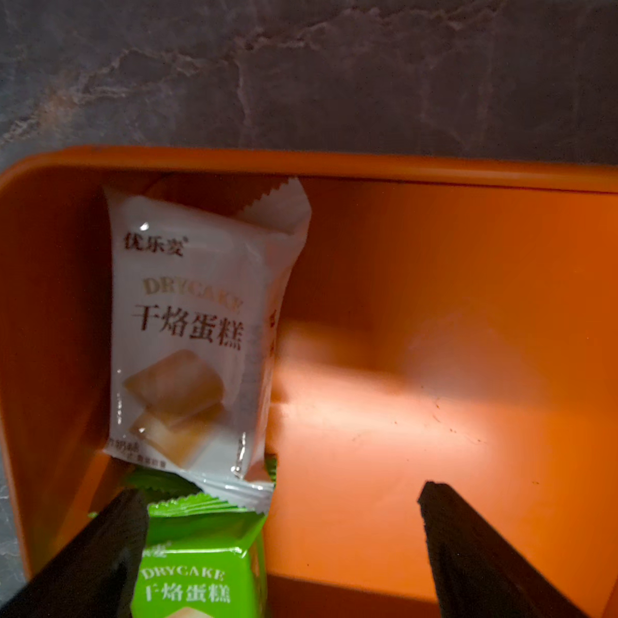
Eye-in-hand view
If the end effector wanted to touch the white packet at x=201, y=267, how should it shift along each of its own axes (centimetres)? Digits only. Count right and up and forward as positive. -2.1, 5.7, 1.9
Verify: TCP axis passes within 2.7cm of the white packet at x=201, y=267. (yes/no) No.
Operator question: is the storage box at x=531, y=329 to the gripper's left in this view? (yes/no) No.
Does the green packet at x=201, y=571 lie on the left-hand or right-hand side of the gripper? left
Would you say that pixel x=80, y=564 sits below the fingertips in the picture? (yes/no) Yes.
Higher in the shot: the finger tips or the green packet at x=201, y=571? The finger tips.
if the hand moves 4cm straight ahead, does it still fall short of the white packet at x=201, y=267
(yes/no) No.
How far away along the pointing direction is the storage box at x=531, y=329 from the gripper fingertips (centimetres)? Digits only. 3.3
